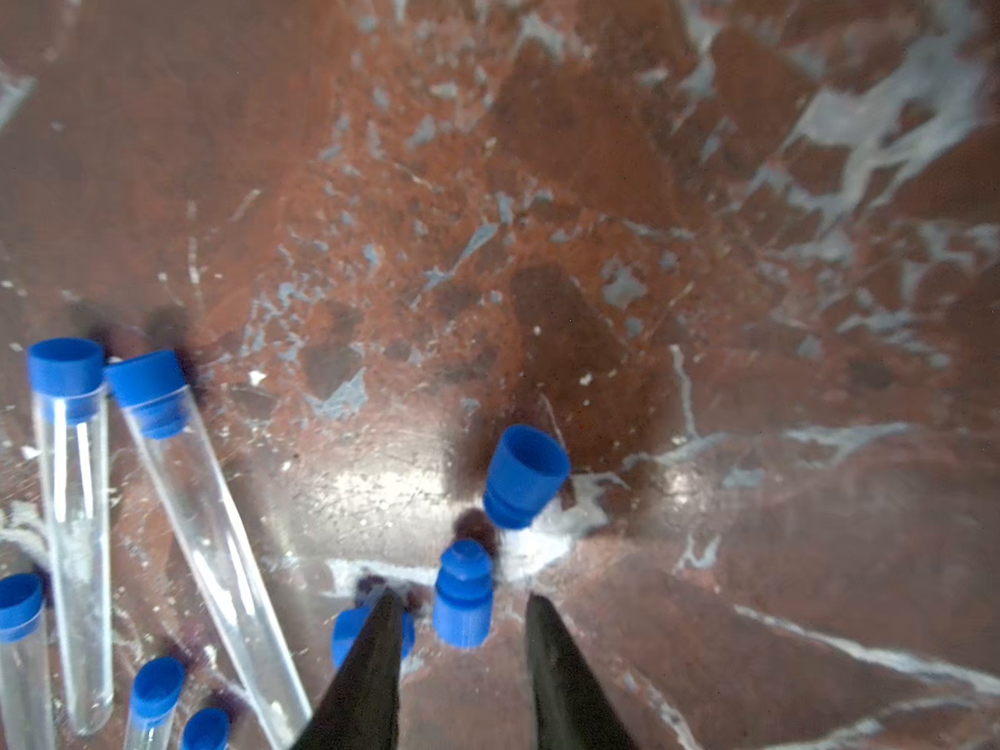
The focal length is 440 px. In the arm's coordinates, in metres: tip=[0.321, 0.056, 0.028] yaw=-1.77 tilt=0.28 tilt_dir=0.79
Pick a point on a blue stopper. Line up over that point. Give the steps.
Blue stopper: pixel (528, 470)
Spot straight below the gripper: (473, 573)
Error right in the picture ≈ 0.012 m
Error up in the picture ≈ 0.030 m
Picture right, in the arm's axes = (cos(yaw), sin(yaw)) = (cos(-1.77), sin(-1.77)) = (-0.198, -0.980)
Picture up, in the arm's axes = (-sin(yaw), cos(yaw)) = (0.980, -0.198)
Move = error right × picture right + error up × picture up = 0.012 × (-0.198, -0.980) + 0.030 × (0.980, -0.198) = (0.027, -0.018) m
Target = tip + move = (0.321, 0.056) + (0.027, -0.018) = (0.348, 0.038) m
Distance to move = √(0.027² + (-0.018)²) = 0.032 m
Lined up before moving (within 0.02 m)? 0.032 ≥ 0.02, so no
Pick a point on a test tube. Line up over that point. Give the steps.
Test tube: pixel (62, 360)
Spot straight below the gripper: (473, 573)
Error right in the picture ≈ -0.110 m
Error up in the picture ≈ 0.042 m
Picture right, in the arm's axes = (cos(yaw), sin(yaw)) = (cos(-1.77), sin(-1.77)) = (-0.198, -0.980)
Picture up, in the arm's axes = (-sin(yaw), cos(yaw)) = (0.980, -0.198)
Move = error right × picture right + error up × picture up = -0.110 × (-0.198, -0.980) + 0.042 × (0.980, -0.198) = (0.063, 0.099) m
Target = tip + move = (0.321, 0.056) + (0.063, 0.099) = (0.384, 0.155) m
Distance to move = √(0.063² + 0.099²) = 0.117 m
Lined up before moving (within 0.02 m)? 0.117 ≥ 0.02, so no
